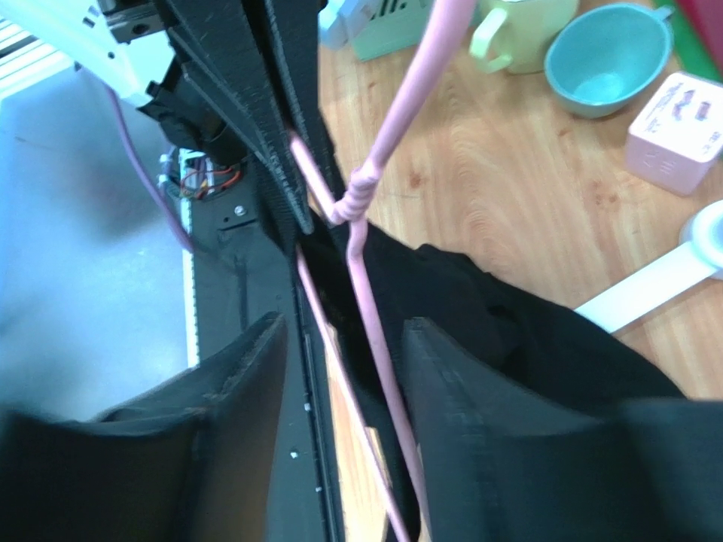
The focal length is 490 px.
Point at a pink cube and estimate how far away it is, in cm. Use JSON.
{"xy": [683, 129], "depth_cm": 35.5}
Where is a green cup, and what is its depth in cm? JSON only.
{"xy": [610, 51], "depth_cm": 42.7}
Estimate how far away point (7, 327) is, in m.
0.620
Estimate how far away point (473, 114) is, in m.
0.483
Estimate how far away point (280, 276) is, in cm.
50.7
